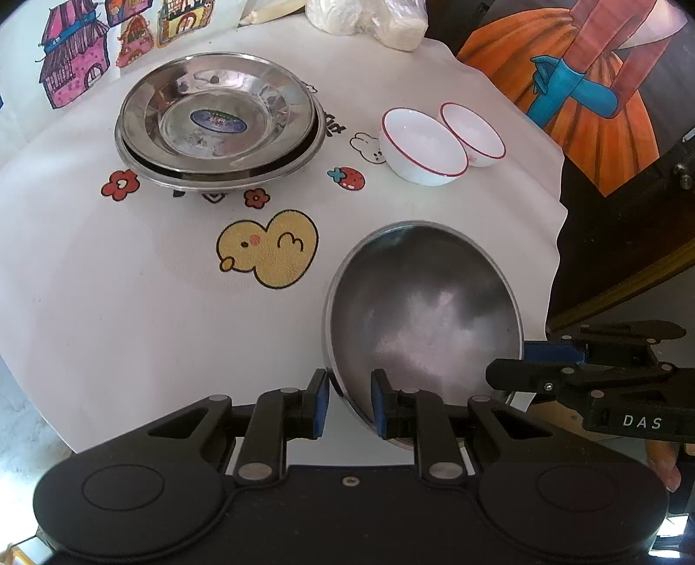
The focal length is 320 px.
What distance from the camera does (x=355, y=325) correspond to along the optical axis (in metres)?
0.169

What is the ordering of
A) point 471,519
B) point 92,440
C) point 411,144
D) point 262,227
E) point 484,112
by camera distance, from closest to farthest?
point 471,519 < point 92,440 < point 262,227 < point 411,144 < point 484,112

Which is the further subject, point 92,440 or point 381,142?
point 381,142

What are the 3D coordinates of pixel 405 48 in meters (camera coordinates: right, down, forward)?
(0.090, -0.409, 0.408)

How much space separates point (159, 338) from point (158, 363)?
0.015 meters

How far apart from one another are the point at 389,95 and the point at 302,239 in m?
0.251

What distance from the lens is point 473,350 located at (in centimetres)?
19.1

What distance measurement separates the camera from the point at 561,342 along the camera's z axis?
0.603ft

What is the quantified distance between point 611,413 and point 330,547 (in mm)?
136

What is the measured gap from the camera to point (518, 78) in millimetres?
626

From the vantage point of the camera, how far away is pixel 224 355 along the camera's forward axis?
175 mm

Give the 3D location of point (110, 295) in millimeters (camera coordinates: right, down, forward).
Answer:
(-147, -3, 161)

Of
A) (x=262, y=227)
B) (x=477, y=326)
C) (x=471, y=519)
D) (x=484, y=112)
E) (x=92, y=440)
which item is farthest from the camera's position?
(x=484, y=112)

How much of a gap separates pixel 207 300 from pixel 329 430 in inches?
4.18

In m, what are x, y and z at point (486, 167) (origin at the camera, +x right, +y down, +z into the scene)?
(0.163, -0.158, 0.344)

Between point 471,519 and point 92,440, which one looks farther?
point 92,440

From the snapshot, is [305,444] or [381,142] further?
[381,142]

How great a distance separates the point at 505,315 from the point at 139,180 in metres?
0.273

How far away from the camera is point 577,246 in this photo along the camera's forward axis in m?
0.913

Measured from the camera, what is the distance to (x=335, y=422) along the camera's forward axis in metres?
0.183

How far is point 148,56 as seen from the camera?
0.228m

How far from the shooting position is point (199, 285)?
0.184m

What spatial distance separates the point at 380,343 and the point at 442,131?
0.765 feet
